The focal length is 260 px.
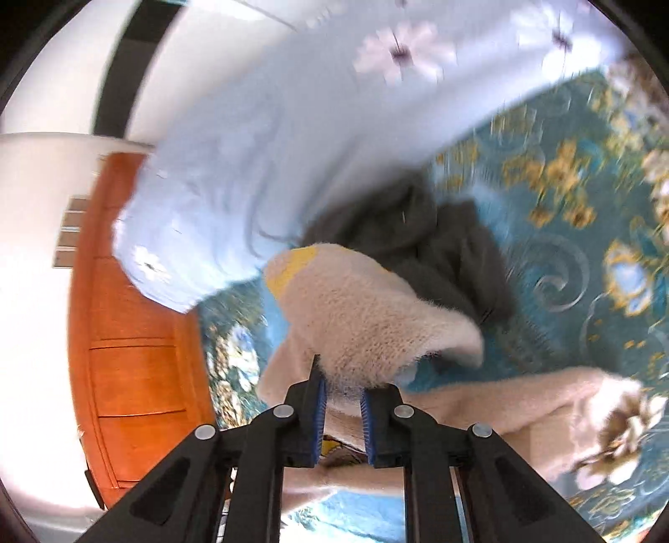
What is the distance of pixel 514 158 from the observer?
250mm

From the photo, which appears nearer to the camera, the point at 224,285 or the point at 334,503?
the point at 334,503

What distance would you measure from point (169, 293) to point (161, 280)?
0.175 ft

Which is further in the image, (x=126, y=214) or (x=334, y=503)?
(x=126, y=214)

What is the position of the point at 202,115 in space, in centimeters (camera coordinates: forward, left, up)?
(60.1, 43.6, 56.5)

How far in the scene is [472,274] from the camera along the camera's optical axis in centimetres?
26.8

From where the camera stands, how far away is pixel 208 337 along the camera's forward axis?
81.0 centimetres

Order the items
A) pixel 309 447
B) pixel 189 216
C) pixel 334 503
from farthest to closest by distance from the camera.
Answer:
pixel 189 216 → pixel 334 503 → pixel 309 447

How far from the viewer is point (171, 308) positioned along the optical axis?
2.719 feet

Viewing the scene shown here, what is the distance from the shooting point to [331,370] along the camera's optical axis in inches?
3.88

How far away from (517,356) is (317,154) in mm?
429

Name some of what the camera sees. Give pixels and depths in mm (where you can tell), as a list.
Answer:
- light blue flowered quilt [293, 138]: 416 mm
- orange wooden headboard [126, 355]: 645 mm
- dark grey garment [439, 250]: 292 mm
- sweater [368, 326]

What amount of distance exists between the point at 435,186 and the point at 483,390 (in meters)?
0.284

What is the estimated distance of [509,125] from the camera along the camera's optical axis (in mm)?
243

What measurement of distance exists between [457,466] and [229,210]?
2.004 feet

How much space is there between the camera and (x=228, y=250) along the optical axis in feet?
1.907

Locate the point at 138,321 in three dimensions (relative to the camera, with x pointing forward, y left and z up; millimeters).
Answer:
(717, 725, -119)

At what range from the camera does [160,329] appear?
30.52 inches
